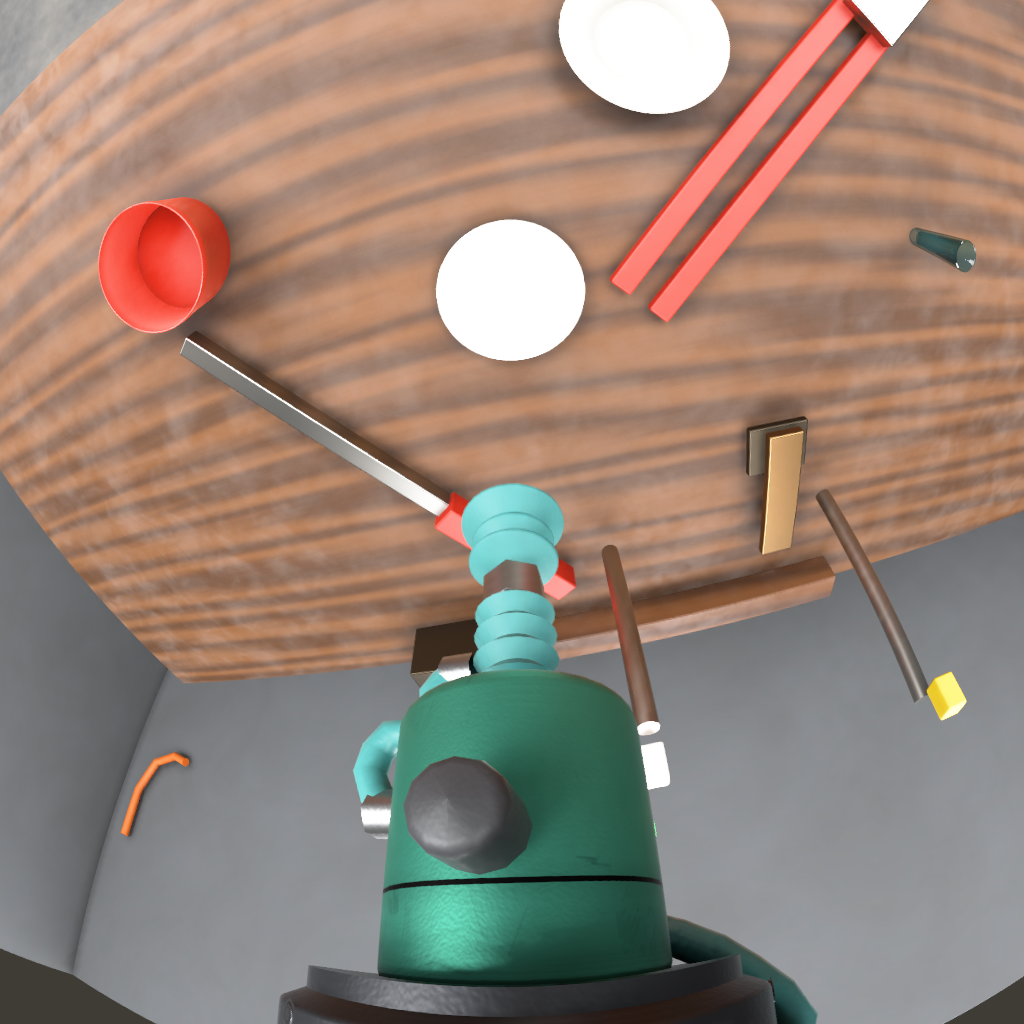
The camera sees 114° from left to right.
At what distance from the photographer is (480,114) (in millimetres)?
264

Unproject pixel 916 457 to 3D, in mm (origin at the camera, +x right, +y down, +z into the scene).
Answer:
(435, -59, 432)

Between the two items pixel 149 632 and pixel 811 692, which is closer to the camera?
pixel 149 632

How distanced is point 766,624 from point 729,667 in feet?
0.539

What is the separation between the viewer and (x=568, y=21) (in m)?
0.208

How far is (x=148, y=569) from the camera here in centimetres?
51.6

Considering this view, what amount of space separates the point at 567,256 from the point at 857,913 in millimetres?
1159

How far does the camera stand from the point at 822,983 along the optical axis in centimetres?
52.6

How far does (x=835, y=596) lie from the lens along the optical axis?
1.181 metres

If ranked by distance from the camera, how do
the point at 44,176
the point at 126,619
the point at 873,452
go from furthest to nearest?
the point at 126,619, the point at 873,452, the point at 44,176

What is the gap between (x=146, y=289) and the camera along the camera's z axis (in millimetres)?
314

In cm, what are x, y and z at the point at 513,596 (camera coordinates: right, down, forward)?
(0.0, 1.6, 9.7)

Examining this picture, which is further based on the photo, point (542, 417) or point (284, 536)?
point (284, 536)

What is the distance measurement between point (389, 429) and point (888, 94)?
1.639ft

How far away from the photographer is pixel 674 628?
52.9 centimetres

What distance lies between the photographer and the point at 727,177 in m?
0.286

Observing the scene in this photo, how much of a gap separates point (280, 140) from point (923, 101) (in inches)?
19.36

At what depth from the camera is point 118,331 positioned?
337mm

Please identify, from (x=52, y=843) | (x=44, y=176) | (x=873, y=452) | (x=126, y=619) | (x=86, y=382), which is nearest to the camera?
(x=44, y=176)

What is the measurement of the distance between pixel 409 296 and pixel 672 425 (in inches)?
9.27

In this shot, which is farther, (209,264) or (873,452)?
(873,452)

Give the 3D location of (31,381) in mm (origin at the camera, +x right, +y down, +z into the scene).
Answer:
(-494, -134, 352)

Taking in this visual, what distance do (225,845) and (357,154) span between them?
152.9 centimetres
